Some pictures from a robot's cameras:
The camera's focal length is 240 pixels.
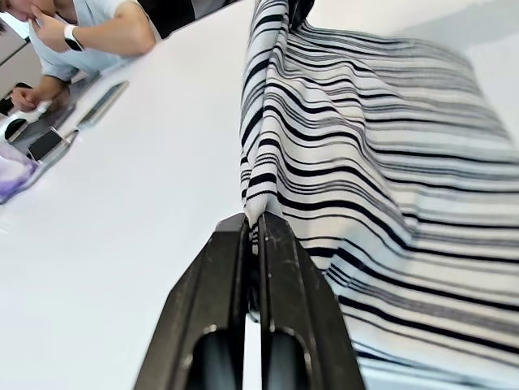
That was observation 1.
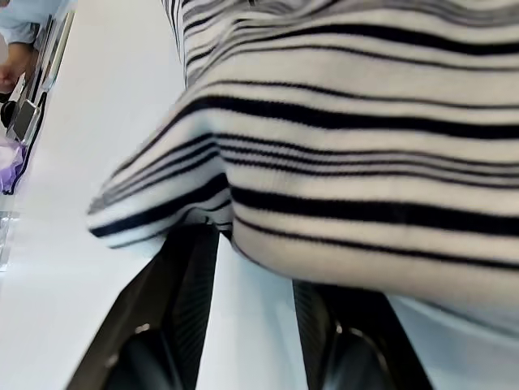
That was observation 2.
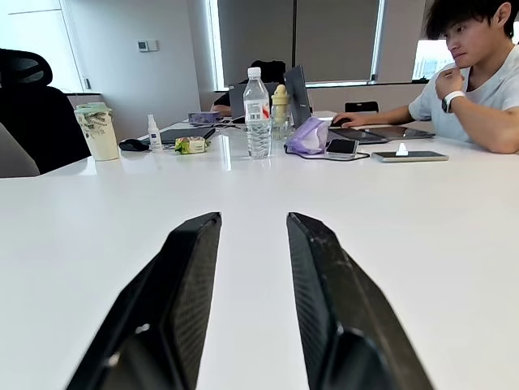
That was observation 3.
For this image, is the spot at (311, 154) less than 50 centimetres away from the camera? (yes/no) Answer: no
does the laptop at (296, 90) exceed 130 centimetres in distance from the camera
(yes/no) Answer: no
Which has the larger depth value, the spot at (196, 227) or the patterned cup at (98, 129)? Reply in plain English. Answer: The patterned cup at (98, 129), by depth.
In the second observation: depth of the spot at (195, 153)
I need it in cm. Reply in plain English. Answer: 6.4 centimetres, roughly.
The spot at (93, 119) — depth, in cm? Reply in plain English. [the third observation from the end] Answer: I'd say 59.5 centimetres.
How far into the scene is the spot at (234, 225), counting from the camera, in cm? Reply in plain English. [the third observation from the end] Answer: I'd say 8.1 centimetres.
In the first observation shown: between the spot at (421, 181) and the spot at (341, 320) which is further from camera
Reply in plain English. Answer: It would be the spot at (421, 181).
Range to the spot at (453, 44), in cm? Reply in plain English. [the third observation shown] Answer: Its depth is about 73.9 centimetres.
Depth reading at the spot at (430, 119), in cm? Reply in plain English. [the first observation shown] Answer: I'd estimate 17.4 centimetres.
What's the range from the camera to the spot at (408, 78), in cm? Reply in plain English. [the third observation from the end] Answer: That's 20.2 centimetres.
